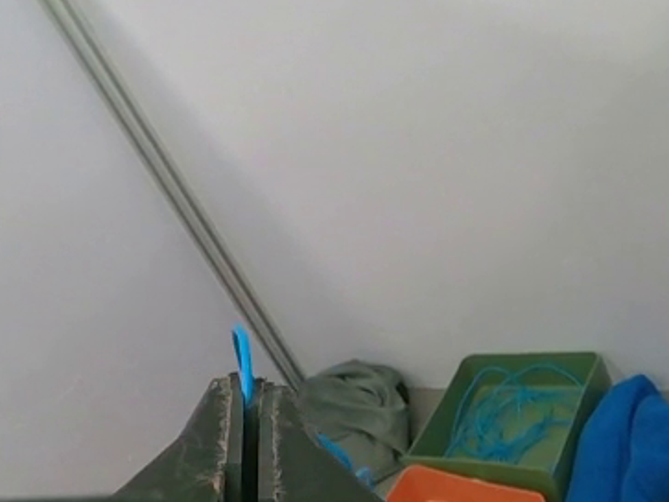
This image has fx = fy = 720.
> How distant is the spot at <550, 128> from the spot at <430, 430> in inches?
about 15.4 inches
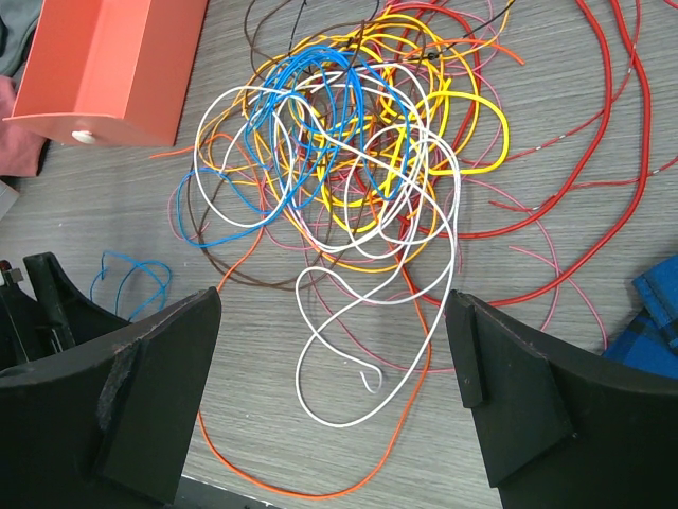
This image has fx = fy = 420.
> How distant is the spot at <310, 97> from the spot at <200, 72> in inches?
about 5.7 inches
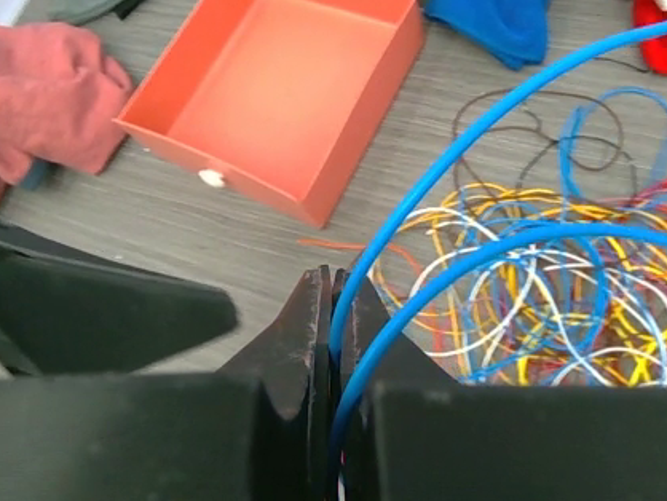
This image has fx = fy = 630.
> How distant is the spot at <299, 303> from the spot at <308, 249> in inches?
about 14.6 inches
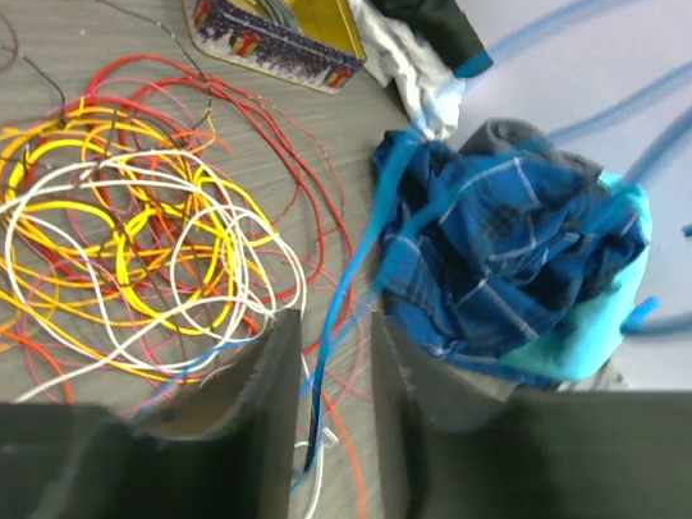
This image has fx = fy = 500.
> How distant is the spot at <393, 46> from the spot at <225, 234> in inches?
about 14.1 inches
